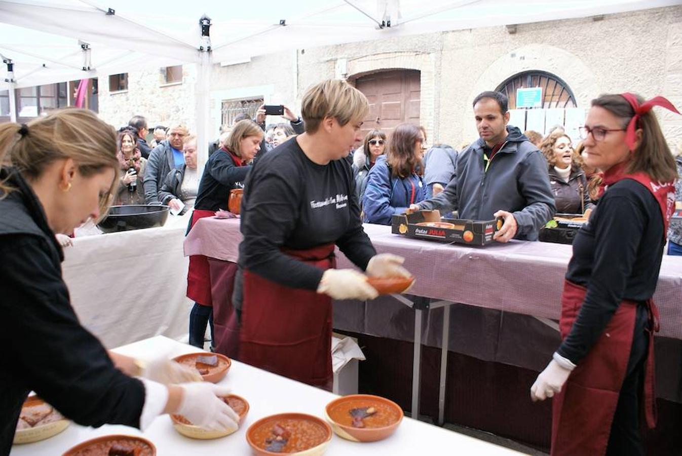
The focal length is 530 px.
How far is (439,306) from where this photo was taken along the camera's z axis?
8.46 ft

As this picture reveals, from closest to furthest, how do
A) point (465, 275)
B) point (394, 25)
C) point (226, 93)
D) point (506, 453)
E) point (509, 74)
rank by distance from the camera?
1. point (506, 453)
2. point (465, 275)
3. point (394, 25)
4. point (509, 74)
5. point (226, 93)

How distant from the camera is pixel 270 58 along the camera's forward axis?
10.3 metres

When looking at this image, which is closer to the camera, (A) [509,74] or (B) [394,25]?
(B) [394,25]

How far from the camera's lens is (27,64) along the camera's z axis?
731 cm

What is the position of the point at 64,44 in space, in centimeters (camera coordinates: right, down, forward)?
(-334, -222, 635)

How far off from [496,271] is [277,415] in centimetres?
127

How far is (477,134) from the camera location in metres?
7.66

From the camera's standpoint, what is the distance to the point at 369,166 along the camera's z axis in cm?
484

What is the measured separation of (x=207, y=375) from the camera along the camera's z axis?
1.51m

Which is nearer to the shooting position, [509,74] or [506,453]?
[506,453]

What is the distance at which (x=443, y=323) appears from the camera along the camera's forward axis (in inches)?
109

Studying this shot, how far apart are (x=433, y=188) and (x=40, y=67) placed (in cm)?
570

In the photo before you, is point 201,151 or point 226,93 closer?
point 201,151

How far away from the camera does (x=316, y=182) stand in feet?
5.92

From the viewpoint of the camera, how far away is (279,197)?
1668 mm

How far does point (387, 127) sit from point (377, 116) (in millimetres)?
300

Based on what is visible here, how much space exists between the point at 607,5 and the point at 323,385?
331 cm

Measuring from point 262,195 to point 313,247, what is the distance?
0.99 ft

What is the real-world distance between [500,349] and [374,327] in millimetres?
717

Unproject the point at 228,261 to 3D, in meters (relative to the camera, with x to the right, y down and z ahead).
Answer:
(-0.70, 0.21, 3.28)

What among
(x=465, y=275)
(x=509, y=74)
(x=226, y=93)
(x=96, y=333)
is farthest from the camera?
(x=226, y=93)

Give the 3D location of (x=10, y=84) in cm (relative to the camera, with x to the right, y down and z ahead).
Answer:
(-467, -203, 743)
